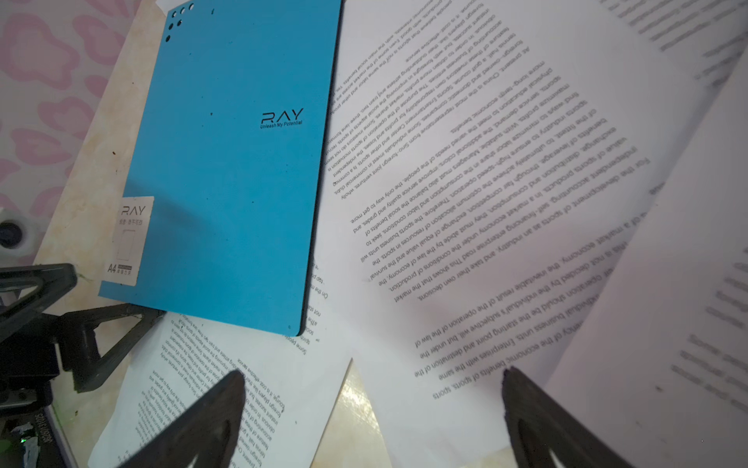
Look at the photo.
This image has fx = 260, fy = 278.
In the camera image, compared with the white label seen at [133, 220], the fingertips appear lower.
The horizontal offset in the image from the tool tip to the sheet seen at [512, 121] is 8.1 cm to the right.
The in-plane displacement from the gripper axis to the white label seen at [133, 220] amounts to 24.1 cm to the left and 2.1 cm down.
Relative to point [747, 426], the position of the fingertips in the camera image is higher.
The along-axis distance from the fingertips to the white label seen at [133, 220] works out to 18.7 cm.
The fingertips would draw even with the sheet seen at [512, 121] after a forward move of 9.6 cm.
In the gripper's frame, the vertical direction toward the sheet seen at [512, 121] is up.
